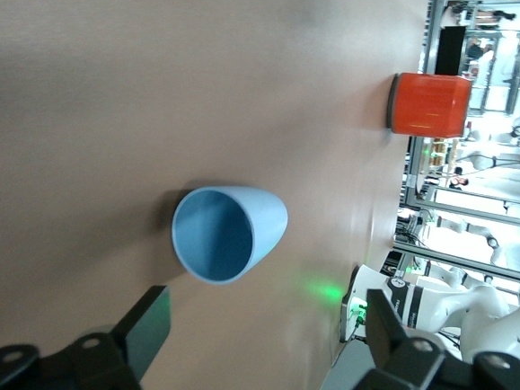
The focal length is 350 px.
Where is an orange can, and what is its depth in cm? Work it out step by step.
Location: (427, 104)
Edge pixels: (426, 135), (431, 75)
Apparent span = √((431 − 426)² + (135 − 75)²) = 60 px
Actual span ≈ 17.0 cm
Depth = focal length × actual span / apparent span = 350 × 17.0 / 60 = 99.2 cm
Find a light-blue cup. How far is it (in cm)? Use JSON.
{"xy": [226, 227], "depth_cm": 35.7}
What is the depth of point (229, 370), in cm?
42.8
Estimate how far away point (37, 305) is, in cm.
20.5
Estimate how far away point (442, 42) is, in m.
1.920
